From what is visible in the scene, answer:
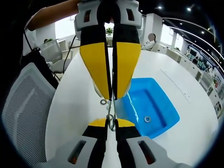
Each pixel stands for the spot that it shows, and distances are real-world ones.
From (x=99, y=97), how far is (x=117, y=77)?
178mm

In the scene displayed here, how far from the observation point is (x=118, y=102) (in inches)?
8.50

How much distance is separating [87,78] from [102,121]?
0.755 ft

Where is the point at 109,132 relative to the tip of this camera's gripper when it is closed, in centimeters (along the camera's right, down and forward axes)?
(-1.0, 4.8, 2.1)

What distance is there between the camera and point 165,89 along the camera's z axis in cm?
27.1

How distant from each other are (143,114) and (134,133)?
0.14 meters

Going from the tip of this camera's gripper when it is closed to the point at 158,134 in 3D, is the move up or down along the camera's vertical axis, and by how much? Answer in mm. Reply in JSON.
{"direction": "down", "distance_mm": 31}

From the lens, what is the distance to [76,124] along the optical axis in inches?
5.95

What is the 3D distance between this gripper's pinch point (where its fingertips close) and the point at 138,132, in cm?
6.6

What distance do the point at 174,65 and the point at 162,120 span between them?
68.6 cm

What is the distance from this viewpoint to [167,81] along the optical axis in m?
0.32

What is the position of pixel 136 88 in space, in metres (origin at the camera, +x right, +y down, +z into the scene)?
(0.078, 0.009, 0.239)

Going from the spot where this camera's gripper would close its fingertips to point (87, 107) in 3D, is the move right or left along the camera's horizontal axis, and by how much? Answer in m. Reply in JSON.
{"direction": "left", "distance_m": 0.074}

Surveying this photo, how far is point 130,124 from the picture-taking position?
84 mm

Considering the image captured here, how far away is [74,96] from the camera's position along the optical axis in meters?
0.22

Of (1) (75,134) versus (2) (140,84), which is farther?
(2) (140,84)

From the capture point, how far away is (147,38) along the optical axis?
127.70 inches

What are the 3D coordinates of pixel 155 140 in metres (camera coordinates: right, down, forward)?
(0.107, 0.140, 0.124)

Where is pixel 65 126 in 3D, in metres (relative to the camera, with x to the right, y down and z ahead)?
(-0.121, 0.106, 0.141)

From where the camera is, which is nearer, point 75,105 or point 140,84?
point 75,105

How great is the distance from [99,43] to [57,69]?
1278 millimetres

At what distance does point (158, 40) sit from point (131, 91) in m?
4.77

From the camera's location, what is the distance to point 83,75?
306 mm

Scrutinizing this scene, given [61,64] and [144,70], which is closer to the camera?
[144,70]

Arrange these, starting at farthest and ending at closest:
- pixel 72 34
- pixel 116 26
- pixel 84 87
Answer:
pixel 72 34, pixel 84 87, pixel 116 26

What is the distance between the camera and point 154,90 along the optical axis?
8.54 inches

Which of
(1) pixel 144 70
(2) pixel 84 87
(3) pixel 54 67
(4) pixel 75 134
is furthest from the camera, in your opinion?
(3) pixel 54 67
